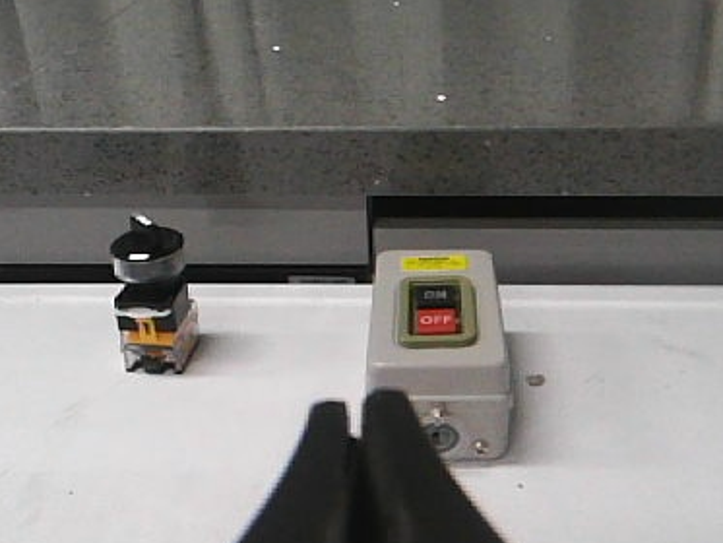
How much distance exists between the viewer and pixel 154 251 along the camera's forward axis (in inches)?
17.54

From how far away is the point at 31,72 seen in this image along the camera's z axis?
0.606 meters

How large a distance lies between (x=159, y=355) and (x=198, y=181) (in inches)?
3.99

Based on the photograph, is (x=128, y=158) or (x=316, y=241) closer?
(x=128, y=158)

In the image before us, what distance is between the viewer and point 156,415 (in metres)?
0.443

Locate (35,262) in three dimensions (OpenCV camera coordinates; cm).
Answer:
(-19.2, -0.5, 56.4)

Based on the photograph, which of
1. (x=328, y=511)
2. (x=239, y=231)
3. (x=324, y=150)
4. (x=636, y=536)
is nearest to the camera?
(x=328, y=511)

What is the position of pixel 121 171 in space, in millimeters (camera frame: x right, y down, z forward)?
(-130, -54, 513)

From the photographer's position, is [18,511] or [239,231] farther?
[239,231]

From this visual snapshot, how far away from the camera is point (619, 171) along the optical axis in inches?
19.28

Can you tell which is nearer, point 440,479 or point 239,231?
point 440,479

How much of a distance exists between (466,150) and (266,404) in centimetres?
16.4

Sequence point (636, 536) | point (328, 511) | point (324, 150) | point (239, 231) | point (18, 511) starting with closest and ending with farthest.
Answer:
point (328, 511), point (636, 536), point (18, 511), point (324, 150), point (239, 231)

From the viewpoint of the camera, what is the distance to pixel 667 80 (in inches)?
21.59

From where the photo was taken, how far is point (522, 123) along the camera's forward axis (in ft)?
1.613

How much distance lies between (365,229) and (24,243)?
0.655ft

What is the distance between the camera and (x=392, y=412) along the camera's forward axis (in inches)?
4.25

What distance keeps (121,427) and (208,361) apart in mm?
59

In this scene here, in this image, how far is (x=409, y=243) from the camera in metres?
0.539

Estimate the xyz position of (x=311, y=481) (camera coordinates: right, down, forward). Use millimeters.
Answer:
(-5, 20, 92)

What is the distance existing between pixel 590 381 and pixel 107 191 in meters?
0.272

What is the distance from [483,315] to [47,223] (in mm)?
275

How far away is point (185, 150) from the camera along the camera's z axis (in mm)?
504
